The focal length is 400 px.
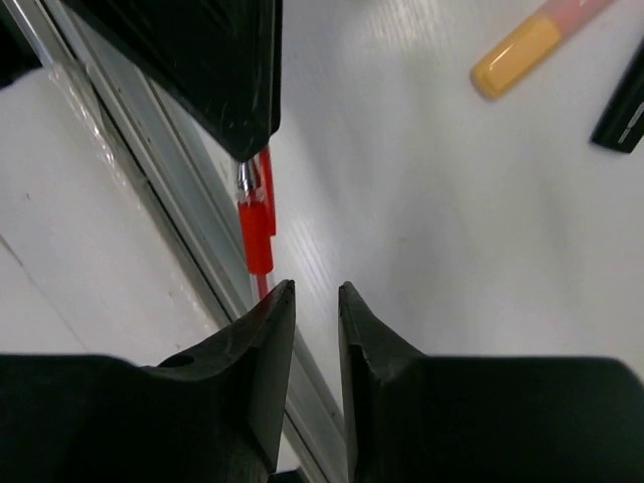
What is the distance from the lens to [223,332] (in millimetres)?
95

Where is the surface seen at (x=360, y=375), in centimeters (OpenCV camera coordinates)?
(0.5, 2.5, 7.2)

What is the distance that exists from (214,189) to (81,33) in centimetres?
14.2

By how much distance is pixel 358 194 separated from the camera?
0.911 feet

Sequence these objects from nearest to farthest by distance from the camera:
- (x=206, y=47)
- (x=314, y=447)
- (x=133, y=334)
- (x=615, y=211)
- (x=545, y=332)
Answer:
1. (x=206, y=47)
2. (x=615, y=211)
3. (x=545, y=332)
4. (x=133, y=334)
5. (x=314, y=447)

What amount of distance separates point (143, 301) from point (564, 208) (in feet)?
1.09

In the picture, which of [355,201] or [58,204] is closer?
[355,201]

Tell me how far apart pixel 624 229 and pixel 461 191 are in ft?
0.36

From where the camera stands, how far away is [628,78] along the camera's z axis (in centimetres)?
21.9

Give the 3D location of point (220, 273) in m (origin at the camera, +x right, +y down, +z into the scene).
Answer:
(-0.095, 0.030, 0.340)

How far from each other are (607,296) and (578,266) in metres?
0.03

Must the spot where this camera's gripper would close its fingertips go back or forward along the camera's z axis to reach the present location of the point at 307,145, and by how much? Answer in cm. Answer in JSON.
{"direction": "forward", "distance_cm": 12.0}

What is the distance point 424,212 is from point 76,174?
0.26 meters

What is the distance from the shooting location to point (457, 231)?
10.92 inches

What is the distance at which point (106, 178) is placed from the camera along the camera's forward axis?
298 mm

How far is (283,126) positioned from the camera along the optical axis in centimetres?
26.6

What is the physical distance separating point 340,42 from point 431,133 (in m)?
0.08

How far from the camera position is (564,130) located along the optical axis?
24.1cm

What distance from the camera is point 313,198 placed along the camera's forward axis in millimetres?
284

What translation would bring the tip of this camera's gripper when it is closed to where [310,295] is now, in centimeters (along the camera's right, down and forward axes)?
(-1.1, 2.6, 16.8)

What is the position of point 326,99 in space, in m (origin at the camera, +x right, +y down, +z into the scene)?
(-0.003, -0.090, 0.255)

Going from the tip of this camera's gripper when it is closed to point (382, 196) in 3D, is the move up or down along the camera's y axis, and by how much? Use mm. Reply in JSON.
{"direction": "up", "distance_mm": 48}

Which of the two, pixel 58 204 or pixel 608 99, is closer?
pixel 608 99

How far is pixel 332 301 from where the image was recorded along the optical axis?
1.038 ft

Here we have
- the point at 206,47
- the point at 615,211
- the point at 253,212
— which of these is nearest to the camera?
the point at 206,47

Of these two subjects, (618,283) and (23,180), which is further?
(23,180)

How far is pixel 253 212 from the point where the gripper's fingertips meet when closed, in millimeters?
37
